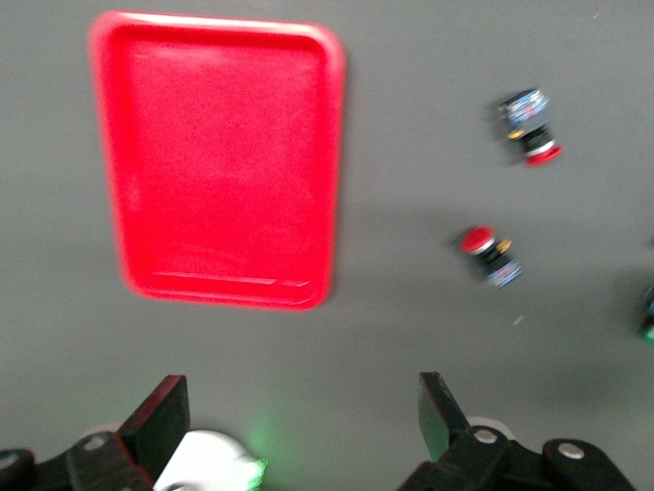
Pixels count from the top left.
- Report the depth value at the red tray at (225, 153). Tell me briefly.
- The distance between the lens and the red tray at (225, 153) is 18.8 inches.
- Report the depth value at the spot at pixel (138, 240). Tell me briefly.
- The distance between the lens and the spot at pixel (138, 240) is 20.4 inches.
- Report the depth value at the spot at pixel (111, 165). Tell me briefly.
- The distance between the lens and the spot at pixel (111, 165) is 19.2 inches.
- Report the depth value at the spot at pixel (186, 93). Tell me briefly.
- The distance between the lens and the spot at pixel (186, 93) is 17.9 inches.
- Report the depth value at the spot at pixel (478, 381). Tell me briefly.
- The distance between the lens and the spot at pixel (478, 381) is 22.8 inches.
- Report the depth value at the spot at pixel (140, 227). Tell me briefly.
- The distance between the lens and the spot at pixel (140, 227) is 20.2 inches.
